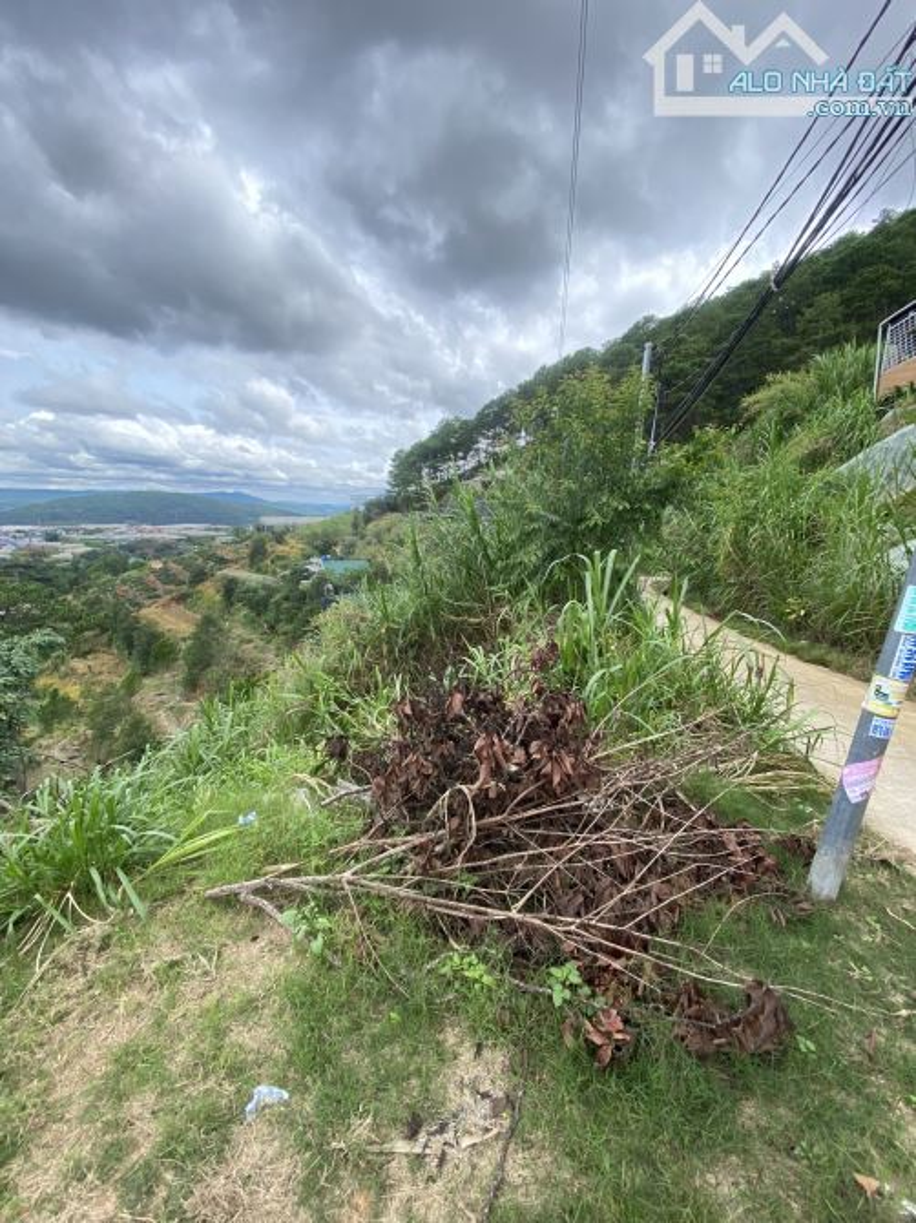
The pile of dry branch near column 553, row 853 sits 184 centimeters from the camera.
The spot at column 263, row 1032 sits 161 centimeters from the camera.
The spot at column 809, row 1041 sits 155 centimeters from the camera.
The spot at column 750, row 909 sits 181 centimeters from the camera.
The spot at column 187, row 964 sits 175 centimeters from the camera.
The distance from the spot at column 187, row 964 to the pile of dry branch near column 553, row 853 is 111 centimeters.
